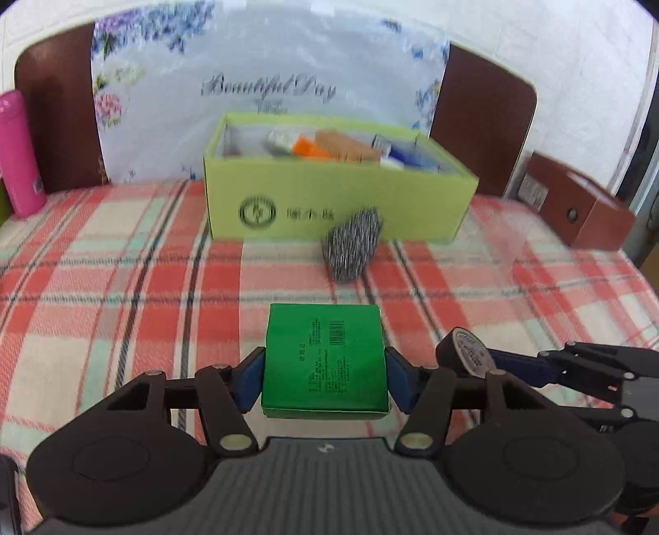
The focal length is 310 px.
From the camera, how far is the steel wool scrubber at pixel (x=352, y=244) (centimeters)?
The camera is 26.3 centimeters from the steel wool scrubber at pixel (x=352, y=244).
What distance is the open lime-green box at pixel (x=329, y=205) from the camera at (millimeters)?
Its depth is about 281 millimeters.
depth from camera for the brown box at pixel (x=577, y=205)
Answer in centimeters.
About 38.2 centimeters.
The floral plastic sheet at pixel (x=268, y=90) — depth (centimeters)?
Depth: 32.7 centimeters.
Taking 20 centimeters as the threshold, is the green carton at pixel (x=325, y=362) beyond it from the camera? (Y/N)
N
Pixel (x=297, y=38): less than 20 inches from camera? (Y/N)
Y
